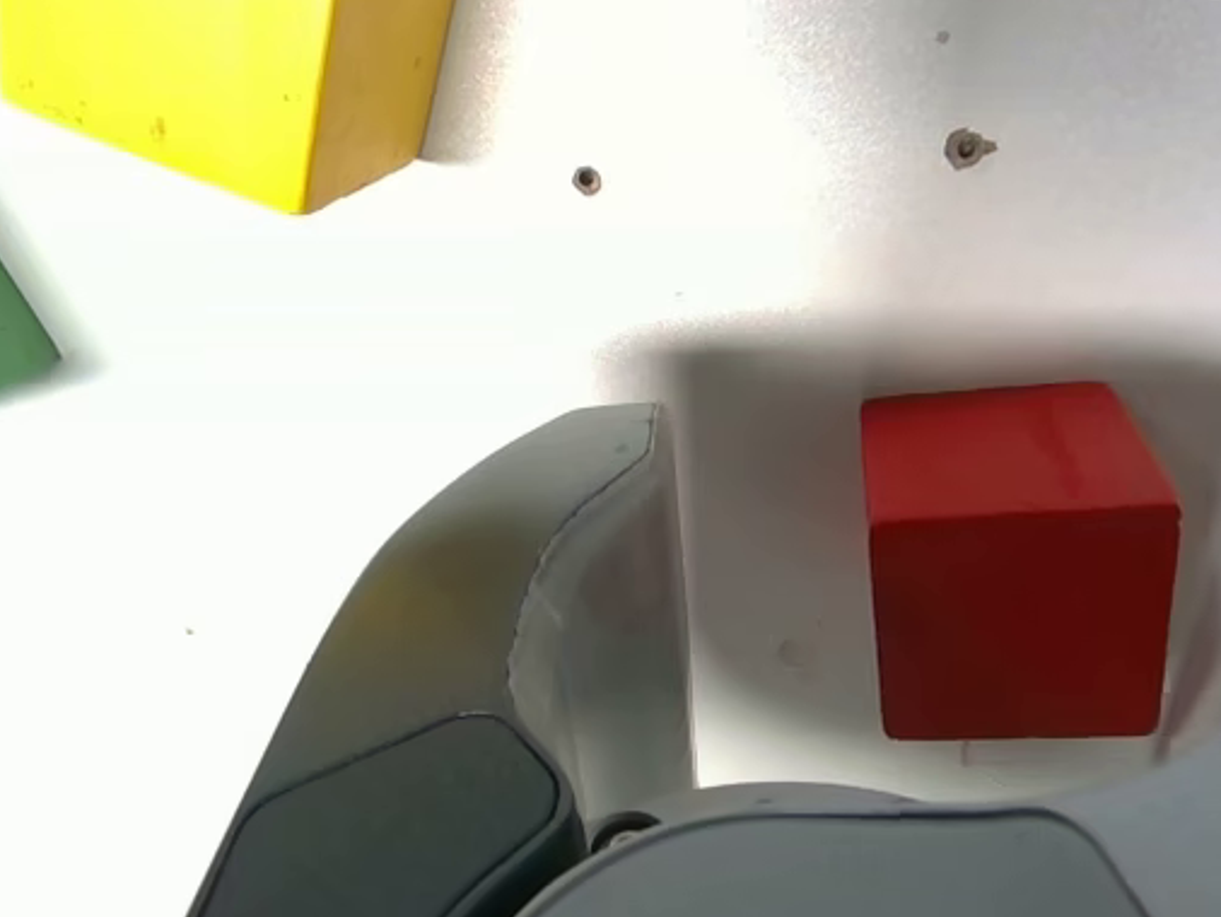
Operator: Would a 0.066 m slot accommodate the red cube at (1019,500) widthwise?
Robot: Yep.
Operator: Guess how far the red cube at (1019,500) is from the lens. Report lengths in metres.
Robot: 0.118 m.
